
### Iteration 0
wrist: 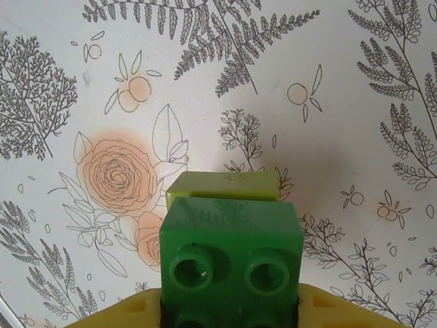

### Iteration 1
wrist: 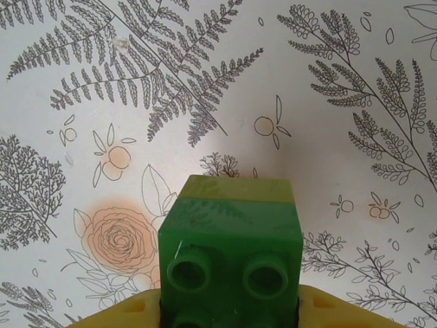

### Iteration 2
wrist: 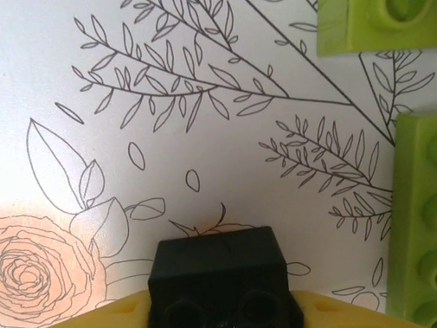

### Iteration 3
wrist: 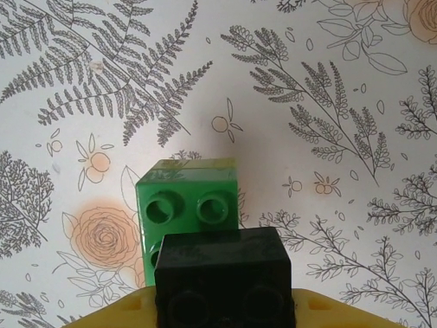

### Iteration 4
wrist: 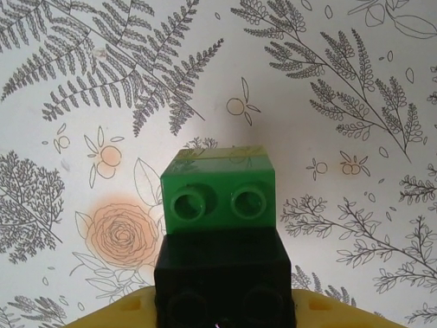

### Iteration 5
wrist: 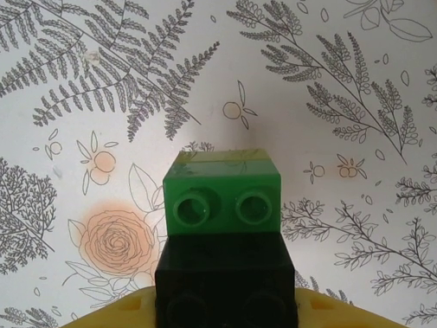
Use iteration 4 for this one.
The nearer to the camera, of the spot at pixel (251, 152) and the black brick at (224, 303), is the black brick at (224, 303).
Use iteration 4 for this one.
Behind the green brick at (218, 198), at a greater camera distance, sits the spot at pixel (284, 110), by 0.073 meters.
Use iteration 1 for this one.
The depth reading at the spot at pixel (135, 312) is 0.075 meters.
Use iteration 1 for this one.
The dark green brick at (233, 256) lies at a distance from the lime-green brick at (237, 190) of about 0.025 meters.
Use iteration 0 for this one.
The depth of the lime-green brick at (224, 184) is 0.099 meters.
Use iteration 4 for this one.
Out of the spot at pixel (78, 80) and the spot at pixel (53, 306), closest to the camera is the spot at pixel (78, 80).
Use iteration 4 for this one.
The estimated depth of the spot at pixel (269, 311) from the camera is 0.076 meters.
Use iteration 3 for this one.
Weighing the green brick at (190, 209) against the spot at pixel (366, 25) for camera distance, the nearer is the green brick at (190, 209).
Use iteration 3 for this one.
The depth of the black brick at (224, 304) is 0.077 meters.
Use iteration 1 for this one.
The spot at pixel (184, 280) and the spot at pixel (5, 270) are 0.157 meters apart.
